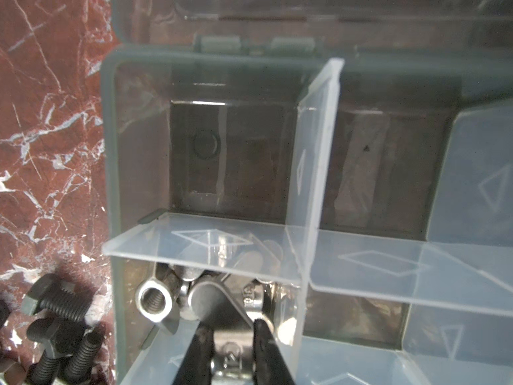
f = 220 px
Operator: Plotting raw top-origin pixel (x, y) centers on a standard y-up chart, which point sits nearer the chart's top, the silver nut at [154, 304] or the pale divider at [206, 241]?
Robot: the silver nut
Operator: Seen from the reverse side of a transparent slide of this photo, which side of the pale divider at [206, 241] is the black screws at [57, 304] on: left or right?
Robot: right
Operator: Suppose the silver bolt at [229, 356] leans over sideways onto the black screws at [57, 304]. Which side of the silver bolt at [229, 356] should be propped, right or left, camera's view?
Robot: left
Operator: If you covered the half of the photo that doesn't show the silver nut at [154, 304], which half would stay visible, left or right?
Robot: left
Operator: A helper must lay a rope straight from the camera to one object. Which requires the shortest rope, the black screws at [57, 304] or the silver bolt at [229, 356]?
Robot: the silver bolt
